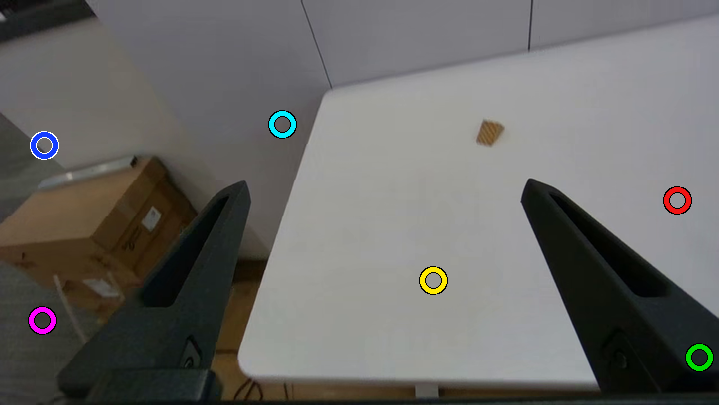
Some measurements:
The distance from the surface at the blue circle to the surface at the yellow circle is 1.271 metres.
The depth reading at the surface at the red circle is 0.399 metres.
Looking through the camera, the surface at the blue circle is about 1.082 metres away.
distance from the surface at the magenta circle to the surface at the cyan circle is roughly 1.548 metres
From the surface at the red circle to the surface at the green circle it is 0.445 metres.
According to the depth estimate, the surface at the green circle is 0.062 metres from the camera.
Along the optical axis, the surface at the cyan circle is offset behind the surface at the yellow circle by 0.464 metres.
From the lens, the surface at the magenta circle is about 1.560 metres away.
